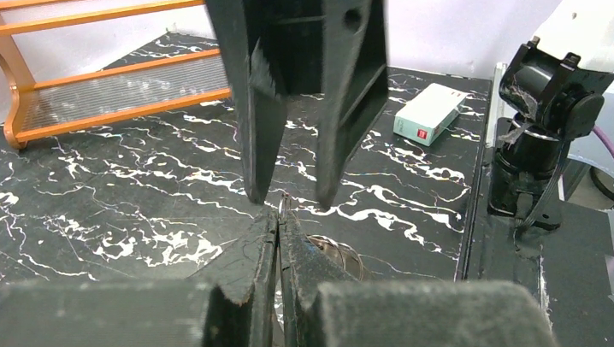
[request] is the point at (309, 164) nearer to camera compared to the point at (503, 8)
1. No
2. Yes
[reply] 2
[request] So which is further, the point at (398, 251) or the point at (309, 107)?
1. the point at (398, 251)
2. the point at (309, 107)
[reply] 2
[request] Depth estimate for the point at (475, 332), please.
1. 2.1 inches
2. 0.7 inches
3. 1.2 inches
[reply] 3
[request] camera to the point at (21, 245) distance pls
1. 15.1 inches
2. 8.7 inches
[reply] 1
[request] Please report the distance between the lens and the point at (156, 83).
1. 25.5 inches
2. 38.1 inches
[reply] 1
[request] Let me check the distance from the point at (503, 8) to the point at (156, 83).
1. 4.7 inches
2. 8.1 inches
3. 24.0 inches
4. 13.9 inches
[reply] 3
